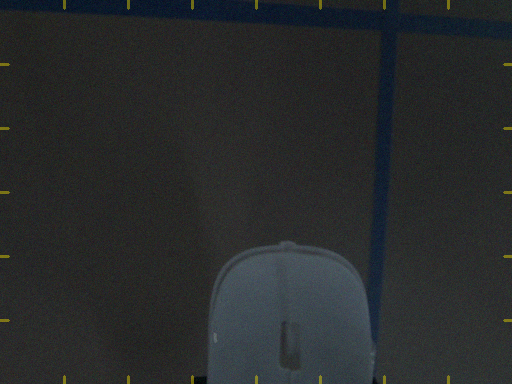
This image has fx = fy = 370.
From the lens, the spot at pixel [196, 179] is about nineteen centimetres away.
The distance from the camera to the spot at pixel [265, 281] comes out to fifteen centimetres.
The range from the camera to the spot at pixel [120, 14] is seventeen centimetres.
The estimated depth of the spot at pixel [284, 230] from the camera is twenty-one centimetres.
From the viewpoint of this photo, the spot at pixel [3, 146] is seventeen centimetres away.
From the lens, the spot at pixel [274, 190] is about twenty centimetres away.
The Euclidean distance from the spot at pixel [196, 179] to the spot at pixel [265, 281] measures seven centimetres.
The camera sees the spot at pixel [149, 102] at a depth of eighteen centimetres.
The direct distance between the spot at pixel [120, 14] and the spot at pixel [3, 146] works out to eight centimetres.
